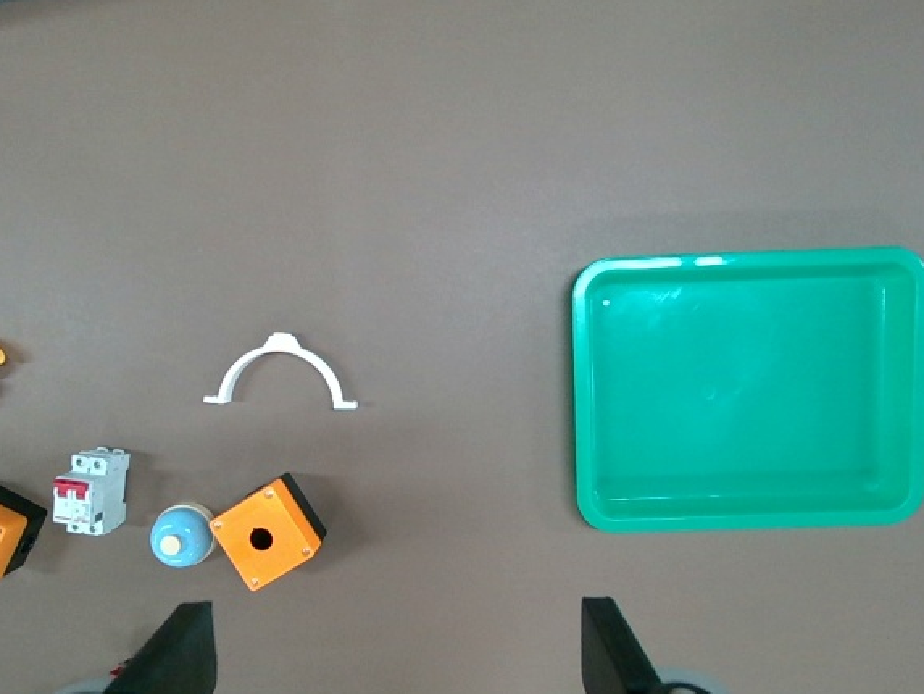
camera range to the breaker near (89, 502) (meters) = 0.582
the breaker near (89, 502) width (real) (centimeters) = 6.5
